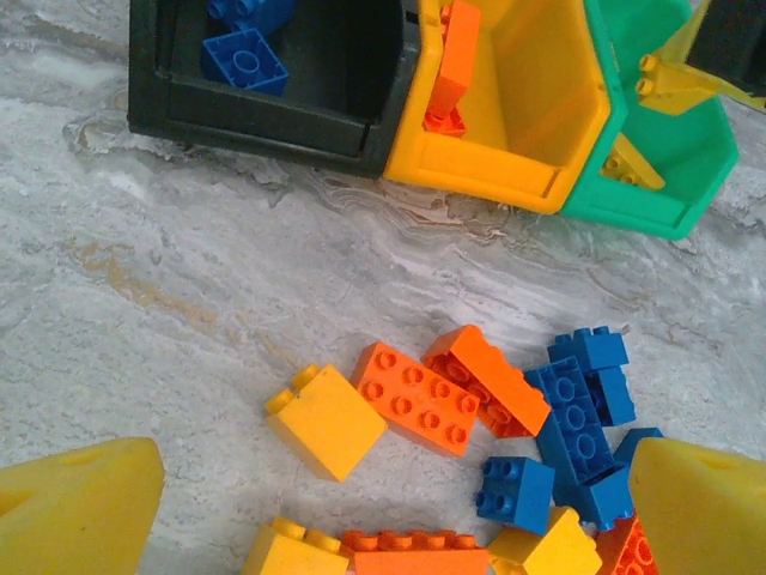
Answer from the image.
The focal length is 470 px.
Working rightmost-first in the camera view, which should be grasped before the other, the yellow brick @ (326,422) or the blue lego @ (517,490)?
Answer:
the blue lego
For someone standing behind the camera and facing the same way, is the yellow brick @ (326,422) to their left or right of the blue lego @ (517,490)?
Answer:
left
